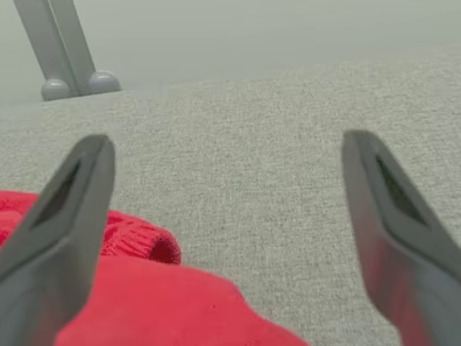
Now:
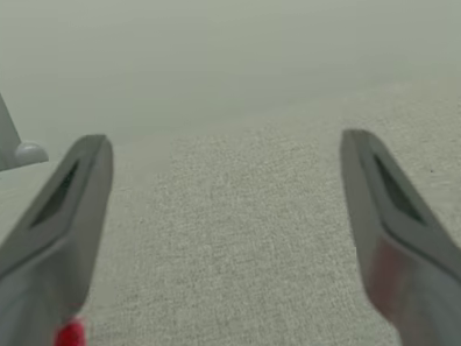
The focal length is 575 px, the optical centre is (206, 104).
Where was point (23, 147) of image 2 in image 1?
[97, 76]
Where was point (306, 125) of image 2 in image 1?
[401, 74]
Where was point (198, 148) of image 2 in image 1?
[285, 89]
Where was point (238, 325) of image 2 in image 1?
[328, 268]
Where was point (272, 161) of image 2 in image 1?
[365, 108]
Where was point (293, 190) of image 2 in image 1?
[388, 139]
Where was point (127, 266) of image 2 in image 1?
[213, 198]
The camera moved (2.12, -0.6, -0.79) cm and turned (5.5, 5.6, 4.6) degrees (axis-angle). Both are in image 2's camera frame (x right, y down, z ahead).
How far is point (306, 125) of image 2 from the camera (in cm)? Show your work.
Same point in image 1: (401, 74)
Lens distortion: small
Corrected for the turn = (401, 74) rotated by (-5.5, -5.6, -4.6) degrees = (339, 116)
Disparity in x = 339 − 306 = 33 px
Pixels from centre = 339 − 206 = 133 px
Depth = (focal length × move right − pixels from centre × move ahead) ÷ disparity = (575 × 2.12 − 133 × (-0.79)) ÷ 33 = (1219 − (-105.07)) ÷ 33 = 1324.07 ÷ 33 = 40.1 cm
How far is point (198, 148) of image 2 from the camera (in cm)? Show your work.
Same point in image 1: (285, 89)
Lens distortion: small
Corrected for the turn = (285, 89) rotated by (-5.5, -5.6, -4.6) degrees = (229, 140)
Disparity in x = 229 − 198 = 31 px
Pixels from centre = 229 − 206 = 23 px
Depth = (focal length × move right − pixels from centre × move ahead) ÷ disparity = (575 × 2.12 − 23 × (-0.79)) ÷ 31 = (1219 − (-18.17)) ÷ 31 = 1237.17 ÷ 31 = 39.9 cm
